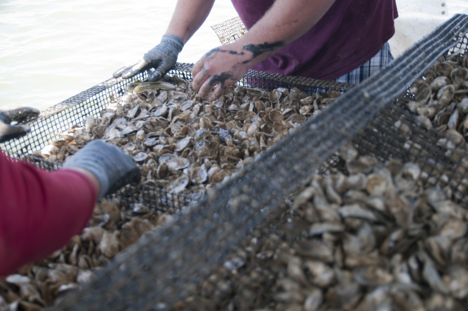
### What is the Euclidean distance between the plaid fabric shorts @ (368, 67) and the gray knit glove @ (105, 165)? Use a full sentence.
Between the plaid fabric shorts @ (368, 67) and the gray knit glove @ (105, 165), the distance is 32.4 inches.

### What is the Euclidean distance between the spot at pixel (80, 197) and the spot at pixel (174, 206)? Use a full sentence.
Between the spot at pixel (80, 197) and the spot at pixel (174, 206), the distance is 8.3 inches.

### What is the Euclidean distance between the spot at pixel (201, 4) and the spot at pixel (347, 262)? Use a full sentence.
Between the spot at pixel (201, 4) and the spot at pixel (347, 262), the distance is 41.0 inches.

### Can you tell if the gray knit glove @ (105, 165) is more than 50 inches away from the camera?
no

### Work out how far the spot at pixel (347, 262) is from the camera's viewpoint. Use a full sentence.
The photo places the spot at pixel (347, 262) at a depth of 27.5 inches.

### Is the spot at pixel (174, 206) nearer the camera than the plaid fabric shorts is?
yes

